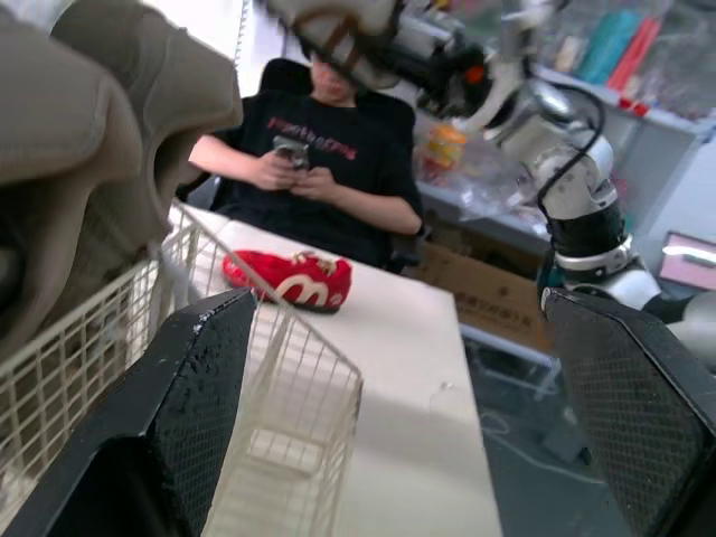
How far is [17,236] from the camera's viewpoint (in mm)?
143

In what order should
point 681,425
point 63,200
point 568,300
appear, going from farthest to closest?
1. point 63,200
2. point 568,300
3. point 681,425

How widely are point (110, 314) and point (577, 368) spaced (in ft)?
0.64

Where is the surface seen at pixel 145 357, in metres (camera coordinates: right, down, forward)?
(-0.032, 0.014, 0.066)

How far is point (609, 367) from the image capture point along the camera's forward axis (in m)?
0.08

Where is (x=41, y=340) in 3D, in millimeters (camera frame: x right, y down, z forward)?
(-113, 26, 155)

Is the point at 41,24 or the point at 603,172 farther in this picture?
the point at 603,172

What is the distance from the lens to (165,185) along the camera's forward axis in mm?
190

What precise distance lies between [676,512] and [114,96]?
0.500ft

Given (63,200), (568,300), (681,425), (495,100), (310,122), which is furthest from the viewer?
(310,122)

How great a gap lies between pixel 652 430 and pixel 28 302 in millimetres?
173

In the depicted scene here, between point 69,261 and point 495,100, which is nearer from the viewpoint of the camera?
point 69,261

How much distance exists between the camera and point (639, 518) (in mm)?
68

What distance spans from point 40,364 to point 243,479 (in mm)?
214

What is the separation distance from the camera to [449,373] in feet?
1.81

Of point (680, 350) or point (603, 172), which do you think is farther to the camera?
point (603, 172)

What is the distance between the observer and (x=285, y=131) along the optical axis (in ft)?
3.71

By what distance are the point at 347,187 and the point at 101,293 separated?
99.7 centimetres

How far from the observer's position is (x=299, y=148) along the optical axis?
3.145ft

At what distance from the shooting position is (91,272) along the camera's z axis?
7.60 inches

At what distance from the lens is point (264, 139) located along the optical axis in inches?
44.52

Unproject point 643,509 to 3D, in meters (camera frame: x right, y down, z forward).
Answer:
(0.043, 0.037, 0.067)

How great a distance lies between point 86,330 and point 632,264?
0.43 meters
